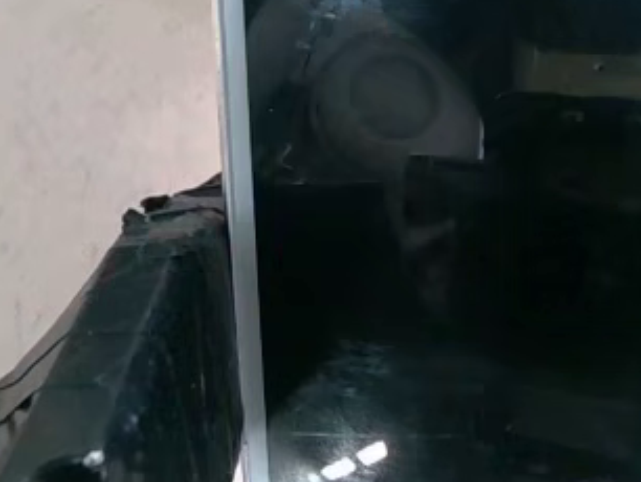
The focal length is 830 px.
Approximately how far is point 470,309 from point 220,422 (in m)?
0.025

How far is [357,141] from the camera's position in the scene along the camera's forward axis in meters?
0.074

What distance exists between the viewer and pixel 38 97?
0.455ft

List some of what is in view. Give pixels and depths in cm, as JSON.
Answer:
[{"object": "white smartphone", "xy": [524, 139], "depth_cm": 7.0}]

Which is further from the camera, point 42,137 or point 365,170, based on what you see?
point 42,137

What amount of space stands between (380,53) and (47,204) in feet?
0.256

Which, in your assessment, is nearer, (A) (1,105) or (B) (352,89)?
(B) (352,89)

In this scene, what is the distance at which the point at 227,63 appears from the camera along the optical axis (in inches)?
2.98

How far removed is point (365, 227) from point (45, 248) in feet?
0.227

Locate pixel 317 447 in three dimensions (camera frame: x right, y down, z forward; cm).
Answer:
(0.0, 2.0, 8.5)

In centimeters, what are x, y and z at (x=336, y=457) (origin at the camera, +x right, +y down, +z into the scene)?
(0.2, 2.1, 8.4)

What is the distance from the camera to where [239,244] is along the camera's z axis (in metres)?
0.080

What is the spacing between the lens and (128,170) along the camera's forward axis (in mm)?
134

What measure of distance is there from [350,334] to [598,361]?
0.91 inches

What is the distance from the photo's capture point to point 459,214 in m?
0.074

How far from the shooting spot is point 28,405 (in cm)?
6.5

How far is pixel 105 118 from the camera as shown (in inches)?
5.41
